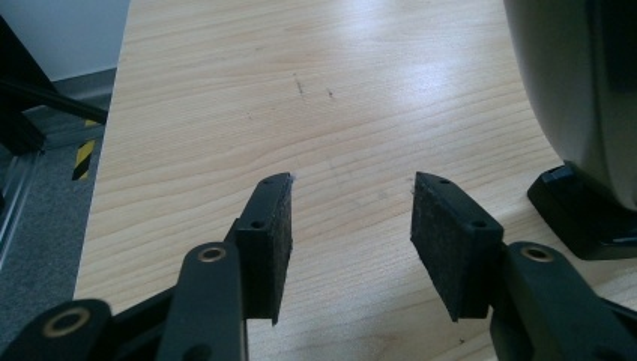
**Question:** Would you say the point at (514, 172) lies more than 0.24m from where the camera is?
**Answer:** No.

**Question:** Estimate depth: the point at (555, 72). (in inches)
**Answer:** The depth is 3.3in.

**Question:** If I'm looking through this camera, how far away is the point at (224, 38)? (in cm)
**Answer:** Its depth is about 32.3cm.

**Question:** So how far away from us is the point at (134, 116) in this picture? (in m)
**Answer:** Approximately 0.253m.

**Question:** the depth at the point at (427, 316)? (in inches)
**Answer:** Roughly 5.6in from the viewpoint.

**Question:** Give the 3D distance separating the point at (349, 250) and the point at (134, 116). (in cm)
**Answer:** 20.0cm or so.

